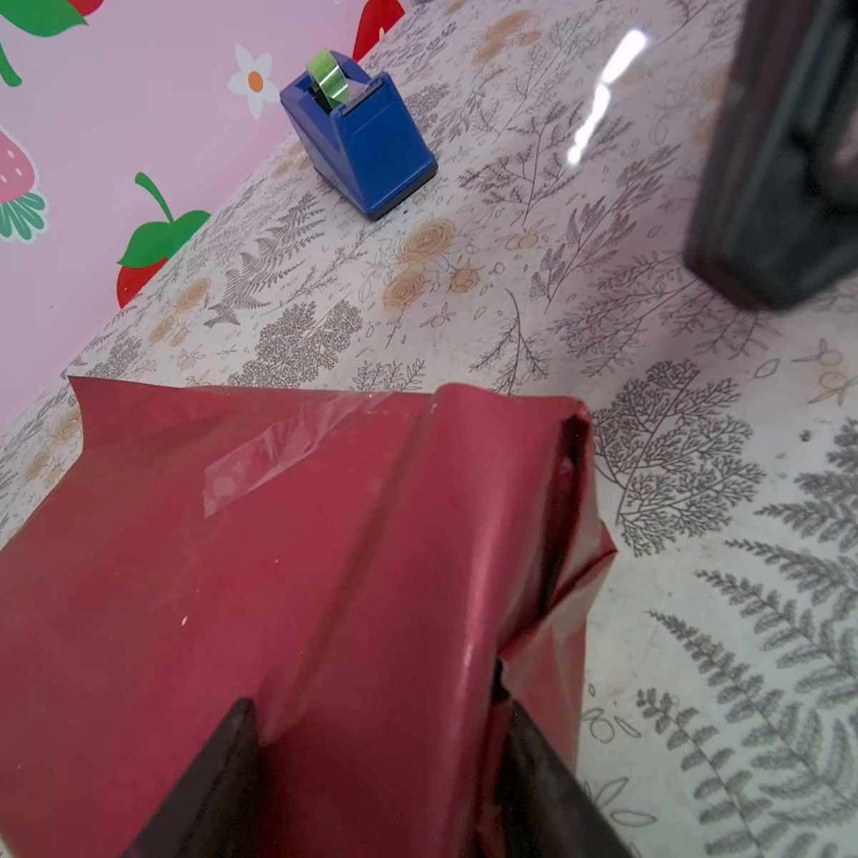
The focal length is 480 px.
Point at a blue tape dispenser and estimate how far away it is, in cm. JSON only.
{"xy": [345, 109], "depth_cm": 31.2}
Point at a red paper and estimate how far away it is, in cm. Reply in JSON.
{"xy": [307, 552], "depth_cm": 11.6}
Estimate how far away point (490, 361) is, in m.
0.230
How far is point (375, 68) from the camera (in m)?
0.552
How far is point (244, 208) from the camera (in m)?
0.501
